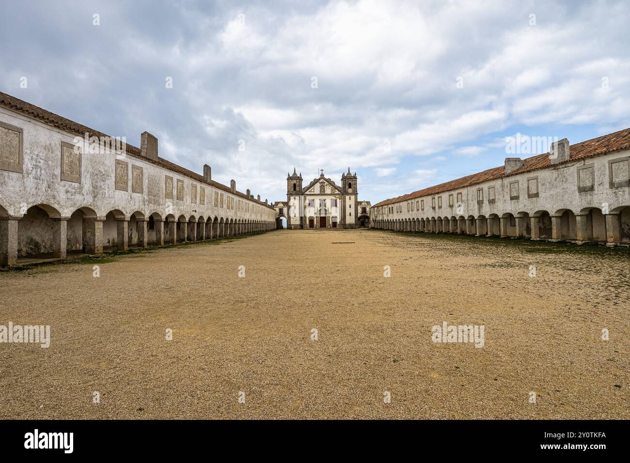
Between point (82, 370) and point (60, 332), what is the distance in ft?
5.52

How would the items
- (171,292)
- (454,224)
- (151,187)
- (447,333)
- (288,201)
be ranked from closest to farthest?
1. (447,333)
2. (171,292)
3. (151,187)
4. (454,224)
5. (288,201)

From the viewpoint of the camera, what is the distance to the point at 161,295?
6512mm

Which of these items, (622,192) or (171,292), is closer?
(171,292)

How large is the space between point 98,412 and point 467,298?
605cm

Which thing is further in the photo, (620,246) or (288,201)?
(288,201)

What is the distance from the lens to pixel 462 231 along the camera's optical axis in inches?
1309

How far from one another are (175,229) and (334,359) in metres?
22.4

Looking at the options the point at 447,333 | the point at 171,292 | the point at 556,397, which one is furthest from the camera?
the point at 171,292

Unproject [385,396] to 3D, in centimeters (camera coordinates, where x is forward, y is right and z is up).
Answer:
(267, 63, -148)

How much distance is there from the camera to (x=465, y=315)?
4.96 metres

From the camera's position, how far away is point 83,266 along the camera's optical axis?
1112 cm

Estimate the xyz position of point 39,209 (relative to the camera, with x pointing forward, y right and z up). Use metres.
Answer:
(15.47, -14.22, 1.11)

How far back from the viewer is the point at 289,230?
207ft

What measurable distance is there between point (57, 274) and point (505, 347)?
1200 cm

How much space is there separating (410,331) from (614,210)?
19316 mm

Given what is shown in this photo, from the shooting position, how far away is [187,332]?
14.2 ft

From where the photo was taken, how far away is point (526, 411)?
8.10 feet

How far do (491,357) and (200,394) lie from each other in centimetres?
316

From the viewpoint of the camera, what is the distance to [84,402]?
104 inches

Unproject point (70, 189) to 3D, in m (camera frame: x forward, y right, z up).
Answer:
(13.49, -11.00, 1.91)

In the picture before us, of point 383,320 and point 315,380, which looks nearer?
point 315,380
